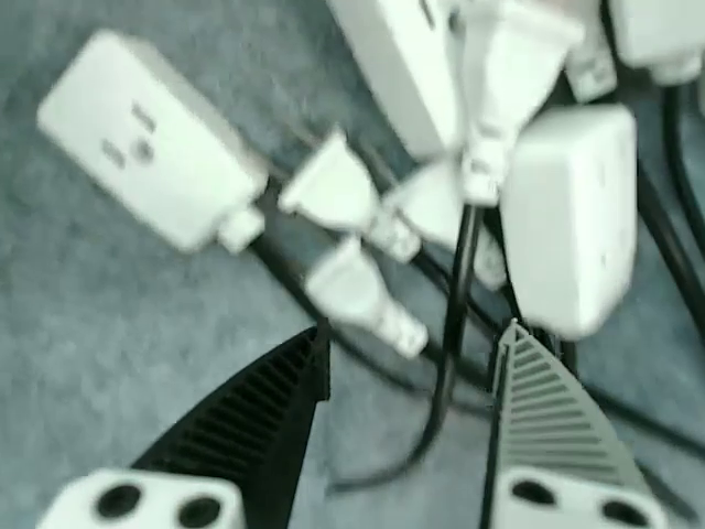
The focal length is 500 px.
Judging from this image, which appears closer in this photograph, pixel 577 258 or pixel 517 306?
pixel 577 258

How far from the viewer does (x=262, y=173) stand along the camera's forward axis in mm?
131

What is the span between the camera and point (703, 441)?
0.538 feet

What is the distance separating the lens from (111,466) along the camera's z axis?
0.590 feet

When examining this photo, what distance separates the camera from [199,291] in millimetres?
151

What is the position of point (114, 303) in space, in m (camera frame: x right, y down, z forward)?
(-0.074, 0.012, 0.154)

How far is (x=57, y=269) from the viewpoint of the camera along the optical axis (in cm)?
15.0

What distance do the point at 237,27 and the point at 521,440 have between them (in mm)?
112

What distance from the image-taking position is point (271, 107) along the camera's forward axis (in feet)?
0.426

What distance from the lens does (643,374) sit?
0.154 m

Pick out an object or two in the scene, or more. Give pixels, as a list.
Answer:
- black cord (452, 299)

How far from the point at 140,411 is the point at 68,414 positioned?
1.01 inches

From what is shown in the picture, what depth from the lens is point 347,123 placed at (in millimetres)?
130

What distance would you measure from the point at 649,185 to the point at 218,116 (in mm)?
114

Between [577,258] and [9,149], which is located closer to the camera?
[577,258]

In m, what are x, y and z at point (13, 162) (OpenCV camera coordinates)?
(-0.095, -0.028, 0.139)

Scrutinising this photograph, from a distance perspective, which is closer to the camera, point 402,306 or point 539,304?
point 539,304

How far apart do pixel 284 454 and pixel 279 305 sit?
62 millimetres
